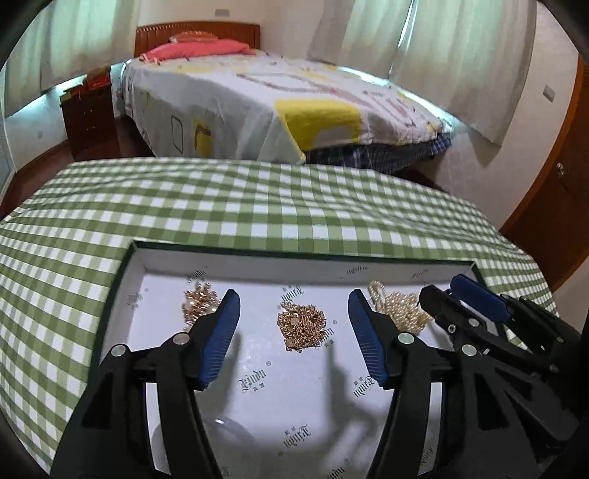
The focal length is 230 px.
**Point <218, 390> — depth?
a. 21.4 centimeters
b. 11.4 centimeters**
b

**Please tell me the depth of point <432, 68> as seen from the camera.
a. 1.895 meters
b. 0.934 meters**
b

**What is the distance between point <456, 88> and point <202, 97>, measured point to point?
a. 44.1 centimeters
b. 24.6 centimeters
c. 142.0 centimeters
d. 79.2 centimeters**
c

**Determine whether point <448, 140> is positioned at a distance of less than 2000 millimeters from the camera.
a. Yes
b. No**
a

